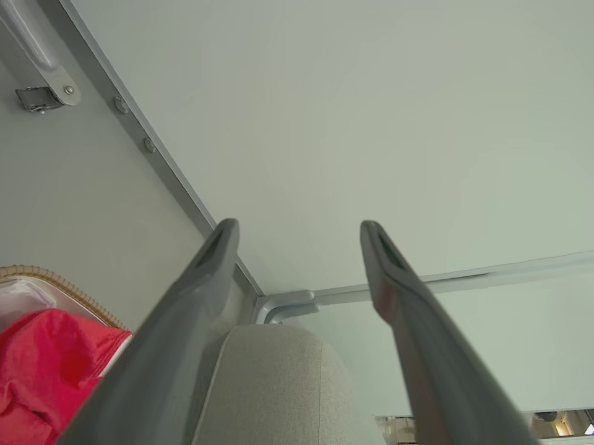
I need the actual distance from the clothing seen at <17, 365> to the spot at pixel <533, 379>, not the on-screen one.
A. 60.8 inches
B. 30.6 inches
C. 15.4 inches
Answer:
A.
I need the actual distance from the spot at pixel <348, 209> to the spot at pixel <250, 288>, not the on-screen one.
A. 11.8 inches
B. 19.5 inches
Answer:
B.
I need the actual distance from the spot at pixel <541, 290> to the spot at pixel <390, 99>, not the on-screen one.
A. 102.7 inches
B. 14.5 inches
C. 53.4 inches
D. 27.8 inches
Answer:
D.
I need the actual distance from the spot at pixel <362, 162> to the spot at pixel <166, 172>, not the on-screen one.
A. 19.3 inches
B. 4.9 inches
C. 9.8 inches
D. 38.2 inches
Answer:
A.
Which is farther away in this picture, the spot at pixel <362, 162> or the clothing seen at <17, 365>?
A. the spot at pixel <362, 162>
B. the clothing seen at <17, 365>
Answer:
A.
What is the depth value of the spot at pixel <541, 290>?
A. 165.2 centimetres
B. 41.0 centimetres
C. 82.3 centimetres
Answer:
C.
